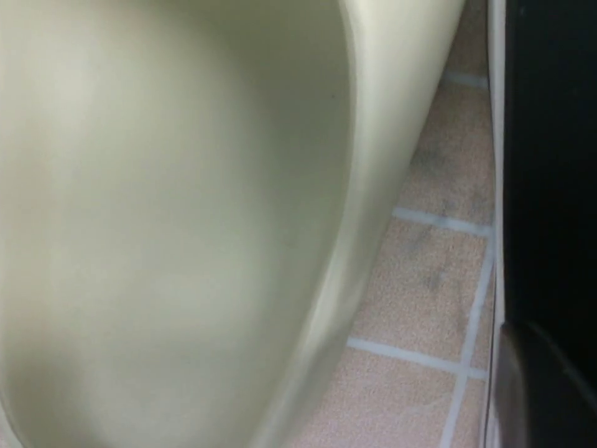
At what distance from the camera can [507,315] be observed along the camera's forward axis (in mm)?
123

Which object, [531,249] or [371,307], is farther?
[371,307]

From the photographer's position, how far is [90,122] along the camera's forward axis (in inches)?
6.40

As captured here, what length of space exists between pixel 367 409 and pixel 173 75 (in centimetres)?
11.2

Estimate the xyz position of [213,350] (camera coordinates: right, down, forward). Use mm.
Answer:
(-24, 35, 160)

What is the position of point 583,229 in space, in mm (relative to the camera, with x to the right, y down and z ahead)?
(62, 1, 121)

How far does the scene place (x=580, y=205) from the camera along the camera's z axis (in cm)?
12.1

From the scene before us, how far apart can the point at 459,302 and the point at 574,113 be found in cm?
6.4

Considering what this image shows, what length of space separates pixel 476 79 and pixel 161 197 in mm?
96

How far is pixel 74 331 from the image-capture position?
162 mm

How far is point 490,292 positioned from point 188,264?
0.286 ft

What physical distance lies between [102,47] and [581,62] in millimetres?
124

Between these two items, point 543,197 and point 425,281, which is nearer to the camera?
point 543,197

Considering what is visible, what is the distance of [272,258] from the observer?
0.157 metres

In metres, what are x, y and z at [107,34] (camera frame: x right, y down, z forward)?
(-0.053, -0.053, 0.161)

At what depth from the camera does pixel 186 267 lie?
0.527 ft

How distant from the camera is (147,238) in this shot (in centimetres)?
16.2

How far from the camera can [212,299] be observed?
16.0 cm

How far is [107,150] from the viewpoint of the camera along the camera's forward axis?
162 millimetres

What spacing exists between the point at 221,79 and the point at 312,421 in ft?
0.339
